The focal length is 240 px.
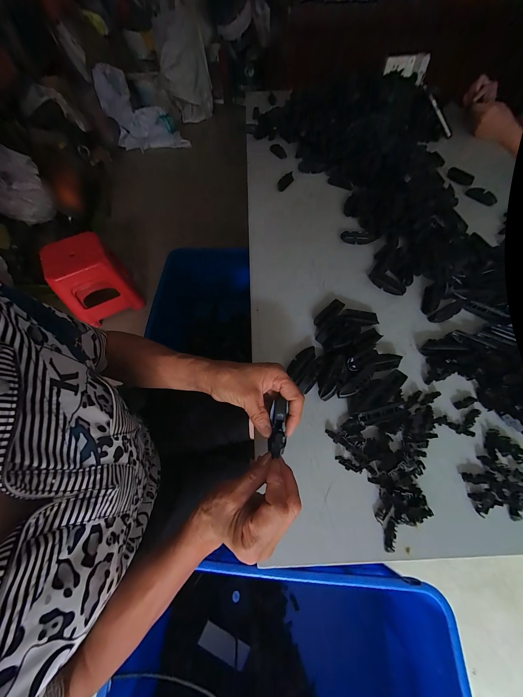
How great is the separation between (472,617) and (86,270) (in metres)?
1.685

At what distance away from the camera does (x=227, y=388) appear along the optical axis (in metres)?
0.268

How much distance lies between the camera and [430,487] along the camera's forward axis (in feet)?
0.995

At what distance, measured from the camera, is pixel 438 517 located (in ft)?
0.948

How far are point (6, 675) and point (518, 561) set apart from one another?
3.838ft

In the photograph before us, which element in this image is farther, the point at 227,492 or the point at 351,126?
the point at 351,126

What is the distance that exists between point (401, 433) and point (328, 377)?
0.409 feet

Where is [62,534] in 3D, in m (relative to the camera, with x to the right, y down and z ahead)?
(-0.150, 0.140, 0.180)

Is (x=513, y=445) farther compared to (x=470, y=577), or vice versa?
(x=470, y=577)

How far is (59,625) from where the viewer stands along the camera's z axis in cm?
16.4

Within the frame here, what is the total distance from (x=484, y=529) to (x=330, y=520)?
181 millimetres

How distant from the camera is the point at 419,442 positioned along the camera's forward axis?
0.329 meters

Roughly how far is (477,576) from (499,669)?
193mm

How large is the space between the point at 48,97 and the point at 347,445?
2660 millimetres

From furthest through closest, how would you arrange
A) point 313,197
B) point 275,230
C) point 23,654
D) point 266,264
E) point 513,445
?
point 313,197 > point 275,230 > point 266,264 > point 513,445 > point 23,654

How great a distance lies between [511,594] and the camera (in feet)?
2.204

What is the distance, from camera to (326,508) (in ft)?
0.986

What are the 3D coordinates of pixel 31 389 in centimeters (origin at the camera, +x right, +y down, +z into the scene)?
(-17.9, 3.2, 18.6)

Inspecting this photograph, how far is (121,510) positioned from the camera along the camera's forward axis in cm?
22.7

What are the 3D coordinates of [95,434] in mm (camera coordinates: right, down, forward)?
(-150, 77, 216)

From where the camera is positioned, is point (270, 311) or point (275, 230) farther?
point (275, 230)

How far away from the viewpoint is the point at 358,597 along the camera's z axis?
2.182 ft

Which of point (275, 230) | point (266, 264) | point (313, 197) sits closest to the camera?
point (266, 264)
